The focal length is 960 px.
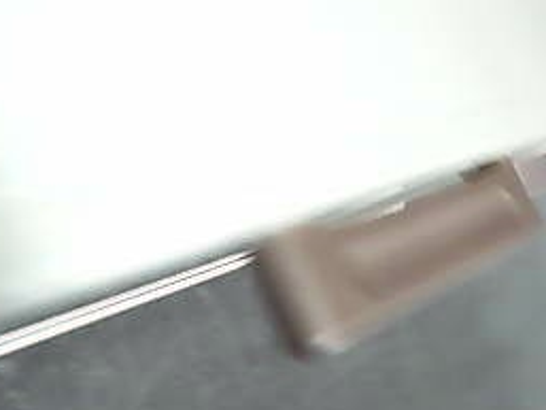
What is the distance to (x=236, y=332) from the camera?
48.1cm

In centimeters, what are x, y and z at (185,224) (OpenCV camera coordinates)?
(-1.4, 0.3, 15.1)

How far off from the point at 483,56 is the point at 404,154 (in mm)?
66

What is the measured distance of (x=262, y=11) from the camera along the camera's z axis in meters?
0.19

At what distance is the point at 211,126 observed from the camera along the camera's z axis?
0.16 metres

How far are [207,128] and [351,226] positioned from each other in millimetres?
63

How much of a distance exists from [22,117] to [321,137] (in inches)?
2.91

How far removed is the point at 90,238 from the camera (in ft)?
0.44

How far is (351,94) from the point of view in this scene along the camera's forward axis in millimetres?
205

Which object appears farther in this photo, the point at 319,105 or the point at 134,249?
the point at 319,105

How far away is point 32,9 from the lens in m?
0.14

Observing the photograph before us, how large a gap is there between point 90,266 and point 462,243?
0.14m

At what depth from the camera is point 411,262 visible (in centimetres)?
23.0

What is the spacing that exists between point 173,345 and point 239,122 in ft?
0.94

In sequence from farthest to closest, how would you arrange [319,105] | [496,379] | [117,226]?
[496,379] → [319,105] → [117,226]

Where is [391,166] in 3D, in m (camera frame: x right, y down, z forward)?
(0.025, -0.008, 0.209)

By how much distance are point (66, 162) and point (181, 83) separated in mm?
33

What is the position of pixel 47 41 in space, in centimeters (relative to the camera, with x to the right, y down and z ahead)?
(-3.3, -2.4, 14.0)

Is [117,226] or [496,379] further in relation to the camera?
[496,379]

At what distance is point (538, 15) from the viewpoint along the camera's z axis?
0.32 m

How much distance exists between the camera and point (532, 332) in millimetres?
745

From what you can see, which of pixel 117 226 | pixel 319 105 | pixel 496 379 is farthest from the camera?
pixel 496 379
